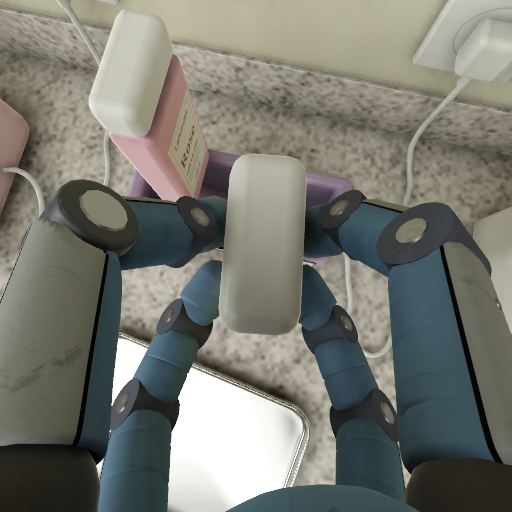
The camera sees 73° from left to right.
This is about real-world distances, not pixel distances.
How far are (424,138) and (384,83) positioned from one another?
0.101 m

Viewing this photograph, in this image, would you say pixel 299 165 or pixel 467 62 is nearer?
pixel 299 165

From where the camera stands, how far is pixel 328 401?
14.16 inches

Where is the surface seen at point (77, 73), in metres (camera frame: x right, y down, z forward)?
(-0.219, -0.224, 0.421)

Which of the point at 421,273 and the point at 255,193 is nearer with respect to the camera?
the point at 421,273

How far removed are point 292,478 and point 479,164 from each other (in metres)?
0.399

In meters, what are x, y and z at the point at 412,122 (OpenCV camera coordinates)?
(0.174, -0.148, 0.382)

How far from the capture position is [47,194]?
39.7cm

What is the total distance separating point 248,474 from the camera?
34.6cm

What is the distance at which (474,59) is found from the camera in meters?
0.251

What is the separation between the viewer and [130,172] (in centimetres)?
40.1

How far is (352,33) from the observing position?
29.3 cm

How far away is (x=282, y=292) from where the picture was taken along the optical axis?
0.087 metres

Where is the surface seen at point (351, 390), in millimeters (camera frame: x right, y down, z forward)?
(33, 46, 119)

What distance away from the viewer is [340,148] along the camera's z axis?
40.4 centimetres

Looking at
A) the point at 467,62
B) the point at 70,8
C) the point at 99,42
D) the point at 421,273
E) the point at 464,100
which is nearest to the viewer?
the point at 421,273

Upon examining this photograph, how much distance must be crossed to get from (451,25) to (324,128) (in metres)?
0.167

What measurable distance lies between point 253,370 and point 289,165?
1.014ft

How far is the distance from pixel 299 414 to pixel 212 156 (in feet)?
0.876

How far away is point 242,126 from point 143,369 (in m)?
0.348

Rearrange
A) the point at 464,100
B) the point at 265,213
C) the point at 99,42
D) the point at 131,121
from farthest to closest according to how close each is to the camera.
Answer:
1. the point at 99,42
2. the point at 464,100
3. the point at 131,121
4. the point at 265,213

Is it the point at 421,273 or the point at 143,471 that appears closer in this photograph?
the point at 421,273

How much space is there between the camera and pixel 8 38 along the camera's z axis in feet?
1.311
